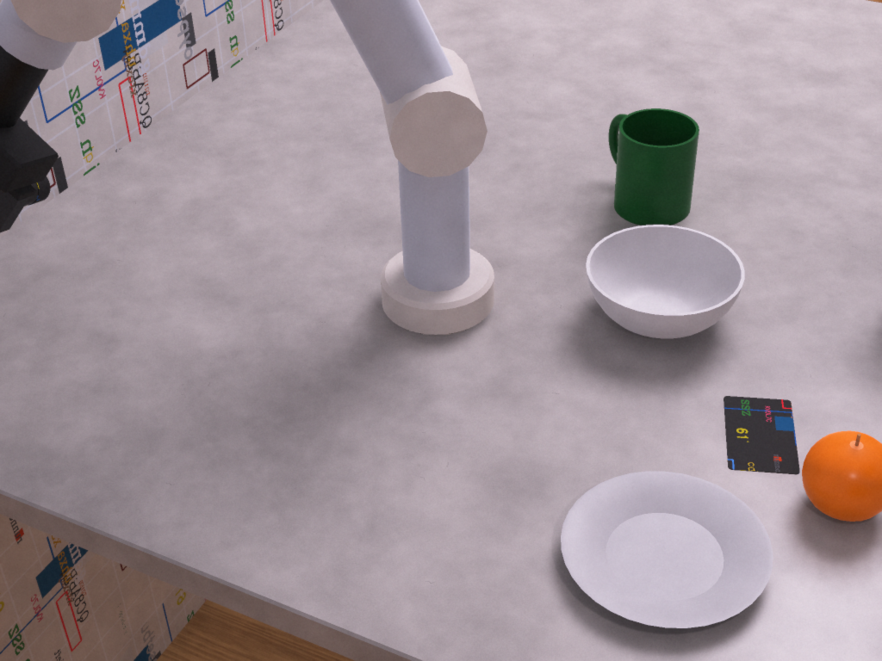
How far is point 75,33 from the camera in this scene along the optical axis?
0.916 meters

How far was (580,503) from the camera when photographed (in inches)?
37.18

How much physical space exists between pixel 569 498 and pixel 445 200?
27.0 cm

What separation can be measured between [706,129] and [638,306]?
1.119 feet

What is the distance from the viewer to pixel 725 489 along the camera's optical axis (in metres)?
0.973

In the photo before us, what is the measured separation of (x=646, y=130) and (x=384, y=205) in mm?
270

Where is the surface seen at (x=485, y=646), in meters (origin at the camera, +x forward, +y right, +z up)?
(0.863, 0.030, -0.212)

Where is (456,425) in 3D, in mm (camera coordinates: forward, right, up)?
(1036, 12, -76)

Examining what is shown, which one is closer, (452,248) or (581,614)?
(581,614)

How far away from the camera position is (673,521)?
94.3 centimetres

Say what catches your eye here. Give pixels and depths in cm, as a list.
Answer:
- bowl (664, 280): 116.9 cm
- plate (667, 549): 92.1 cm

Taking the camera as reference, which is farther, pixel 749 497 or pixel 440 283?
pixel 440 283

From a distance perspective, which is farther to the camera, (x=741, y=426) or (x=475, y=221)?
(x=475, y=221)

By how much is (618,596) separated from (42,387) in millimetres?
519

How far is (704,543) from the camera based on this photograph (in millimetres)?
925

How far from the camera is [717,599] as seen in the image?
876 mm

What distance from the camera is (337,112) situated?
145.3cm

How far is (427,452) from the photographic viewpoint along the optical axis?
3.322ft
